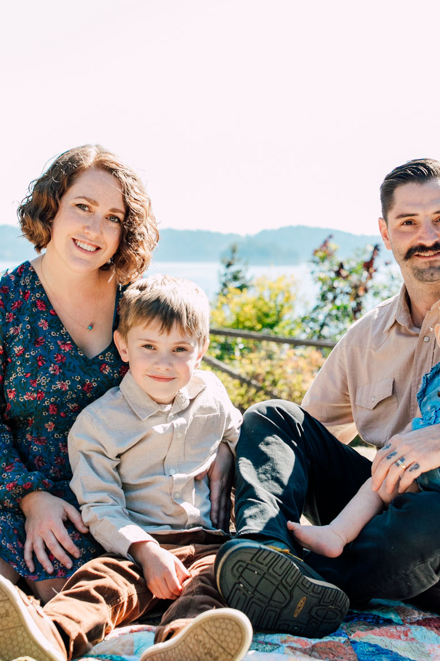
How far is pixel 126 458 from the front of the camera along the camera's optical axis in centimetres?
281

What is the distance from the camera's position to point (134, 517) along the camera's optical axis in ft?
9.13

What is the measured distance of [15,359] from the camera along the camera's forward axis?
3.00 meters

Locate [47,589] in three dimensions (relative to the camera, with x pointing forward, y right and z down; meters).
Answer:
(2.73, -0.57, 0.85)

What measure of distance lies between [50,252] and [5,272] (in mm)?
186

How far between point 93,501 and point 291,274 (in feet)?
22.6

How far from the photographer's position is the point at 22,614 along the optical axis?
6.30 ft

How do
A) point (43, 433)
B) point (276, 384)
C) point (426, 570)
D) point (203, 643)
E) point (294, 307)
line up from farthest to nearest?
point (294, 307) > point (276, 384) > point (43, 433) > point (426, 570) > point (203, 643)

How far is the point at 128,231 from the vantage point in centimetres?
310

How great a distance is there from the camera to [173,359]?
9.22ft

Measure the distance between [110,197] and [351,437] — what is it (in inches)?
58.5

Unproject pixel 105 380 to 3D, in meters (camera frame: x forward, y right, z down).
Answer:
(3.04, -0.43, 0.18)

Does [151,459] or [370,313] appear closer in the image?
[151,459]

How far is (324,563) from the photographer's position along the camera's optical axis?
2.65 meters

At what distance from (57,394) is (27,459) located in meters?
0.26

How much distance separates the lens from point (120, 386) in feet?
9.65

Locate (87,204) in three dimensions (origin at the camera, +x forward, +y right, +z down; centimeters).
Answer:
(297, -49, -46)

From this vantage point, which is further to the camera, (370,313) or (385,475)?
(370,313)

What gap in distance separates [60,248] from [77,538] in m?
1.04

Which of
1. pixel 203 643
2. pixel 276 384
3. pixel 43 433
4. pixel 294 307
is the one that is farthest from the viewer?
pixel 294 307

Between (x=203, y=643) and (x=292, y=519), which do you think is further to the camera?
(x=292, y=519)

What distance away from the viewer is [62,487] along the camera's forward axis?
2.92 m

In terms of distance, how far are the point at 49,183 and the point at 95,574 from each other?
1429 millimetres
